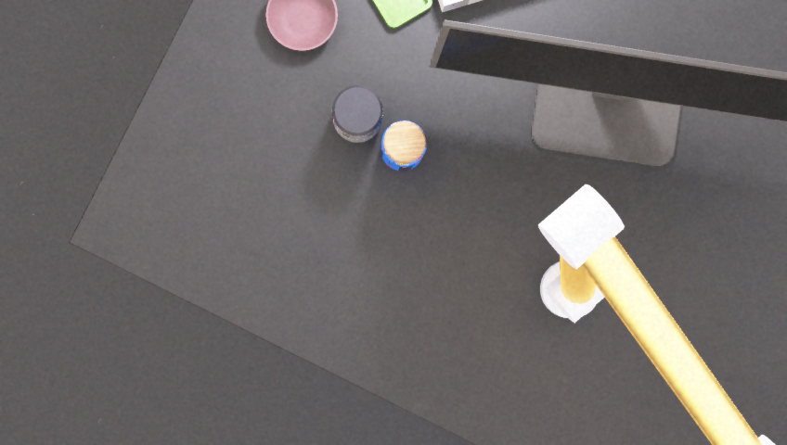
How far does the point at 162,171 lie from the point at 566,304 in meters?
0.638

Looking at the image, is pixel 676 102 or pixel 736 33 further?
pixel 736 33

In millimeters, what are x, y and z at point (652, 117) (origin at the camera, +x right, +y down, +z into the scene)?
(394, -160, 2242)

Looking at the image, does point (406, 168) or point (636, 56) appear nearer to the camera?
point (636, 56)

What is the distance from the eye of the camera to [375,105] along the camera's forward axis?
213.2cm

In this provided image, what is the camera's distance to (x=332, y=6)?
7.287 feet

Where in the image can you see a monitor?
[612, 88]

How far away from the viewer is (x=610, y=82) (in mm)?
2023

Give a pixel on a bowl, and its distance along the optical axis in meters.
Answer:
[302, 22], 2.241 meters

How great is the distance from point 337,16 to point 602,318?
0.607m

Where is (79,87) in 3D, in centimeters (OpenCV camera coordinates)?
(-61.5, -26.4, 289.1)

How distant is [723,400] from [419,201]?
2.076 feet

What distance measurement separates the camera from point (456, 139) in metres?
2.243

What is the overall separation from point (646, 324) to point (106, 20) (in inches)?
60.83

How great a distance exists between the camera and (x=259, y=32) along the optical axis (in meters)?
2.243

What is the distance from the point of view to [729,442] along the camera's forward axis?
1.793 meters

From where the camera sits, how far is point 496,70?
2.075 m

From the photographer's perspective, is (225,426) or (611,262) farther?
(225,426)

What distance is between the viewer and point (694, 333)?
2.241 metres
